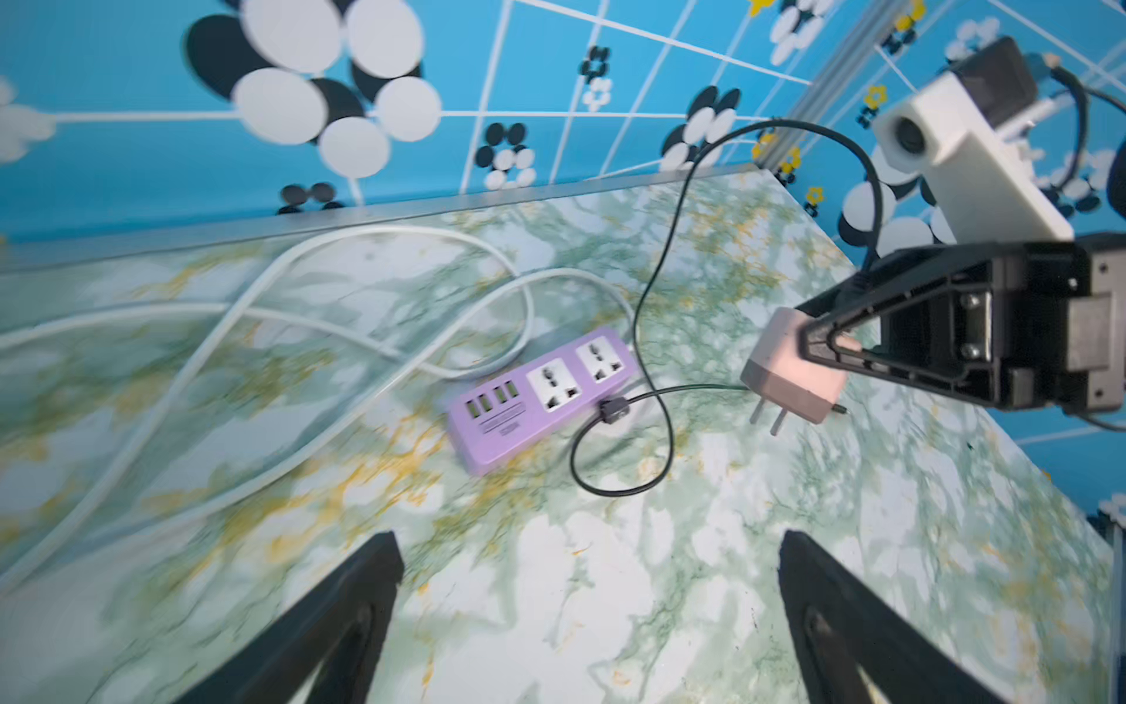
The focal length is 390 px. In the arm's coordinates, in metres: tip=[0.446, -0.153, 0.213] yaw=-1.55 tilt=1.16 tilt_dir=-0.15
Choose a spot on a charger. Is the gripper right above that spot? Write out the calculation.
Charger: at (792, 377)
Going straight down, the gripper lands at: (466, 617)
Gap right in the image ≈ 0.125 m
Gap up in the image ≈ 0.087 m
Image right, in the arm's axes = (cos(yaw), sin(yaw)) = (cos(-1.55), sin(-1.55)) = (0.021, -1.000)
Image up, in the arm's axes = (-sin(yaw), cos(yaw)) = (1.000, 0.021)
Move = gap right × image right + gap up × image up = 0.125 × (0.021, -1.000) + 0.087 × (1.000, 0.021) = (0.090, -0.123) m
Target = tip + move = (0.446, -0.153) + (0.090, -0.123) = (0.536, -0.276) m
Length of the move = √(0.090² + (-0.123)²) = 0.152 m
Lined up (within 0.02 m)? 0.152 ≥ 0.02, so no
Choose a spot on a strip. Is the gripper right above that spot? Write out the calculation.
Strip: at (535, 396)
Going straight down, the gripper lands at: (466, 617)
Gap right in the image ≈ 0.027 m
Gap up in the image ≈ 0.133 m
Image right, in the arm's axes = (cos(yaw), sin(yaw)) = (cos(-1.55), sin(-1.55)) = (0.021, -1.000)
Image up, in the arm's axes = (-sin(yaw), cos(yaw)) = (1.000, 0.021)
Move = gap right × image right + gap up × image up = 0.027 × (0.021, -1.000) + 0.133 × (1.000, 0.021) = (0.134, -0.024) m
Target = tip + move = (0.446, -0.153) + (0.134, -0.024) = (0.580, -0.177) m
Length of the move = √(0.134² + (-0.024)²) = 0.136 m
Lined up (within 0.02 m)? 0.136 ≥ 0.02, so no
